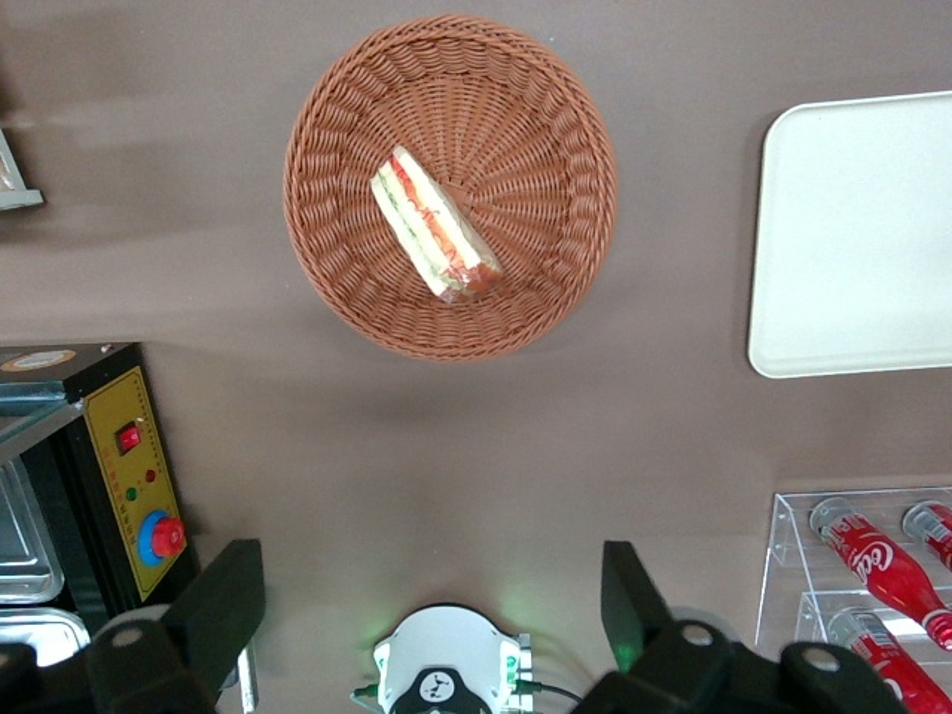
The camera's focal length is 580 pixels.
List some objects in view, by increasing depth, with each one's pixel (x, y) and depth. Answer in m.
- wrapped sandwich: [452, 259]; 0.457 m
- brown wicker basket: [522, 149]; 0.525 m
- red soda bottle: [887, 571]; 0.555 m
- white tray: [853, 272]; 0.574 m
- red soda bottle: [863, 632]; 0.597 m
- clear plastic bin: [805, 583]; 0.703 m

